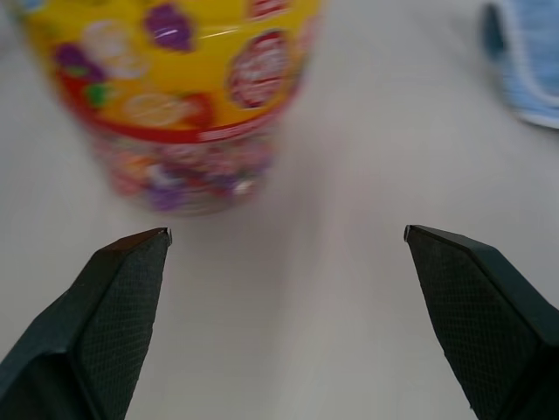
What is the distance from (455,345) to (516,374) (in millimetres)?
17

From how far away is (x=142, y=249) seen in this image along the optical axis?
8.1 centimetres

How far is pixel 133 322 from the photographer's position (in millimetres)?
73

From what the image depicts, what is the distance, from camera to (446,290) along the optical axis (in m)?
0.081

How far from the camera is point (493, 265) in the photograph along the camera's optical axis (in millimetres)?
70

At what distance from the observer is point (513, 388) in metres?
0.060

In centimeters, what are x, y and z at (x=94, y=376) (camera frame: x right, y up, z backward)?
(-3.1, -3.0, -6.0)

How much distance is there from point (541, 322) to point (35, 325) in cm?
8.8

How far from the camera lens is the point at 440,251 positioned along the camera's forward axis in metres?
0.084

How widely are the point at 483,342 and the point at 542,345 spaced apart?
1.3 cm

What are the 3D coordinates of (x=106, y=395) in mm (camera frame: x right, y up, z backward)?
(-30, -34, -62)

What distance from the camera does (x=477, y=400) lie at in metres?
0.069

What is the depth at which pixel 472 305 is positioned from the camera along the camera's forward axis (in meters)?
0.071

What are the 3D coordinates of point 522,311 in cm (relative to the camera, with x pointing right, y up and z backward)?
(4.5, -1.8, -6.0)

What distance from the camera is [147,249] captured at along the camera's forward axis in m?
0.083

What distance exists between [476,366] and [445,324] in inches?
0.49

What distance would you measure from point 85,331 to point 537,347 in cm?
7.6
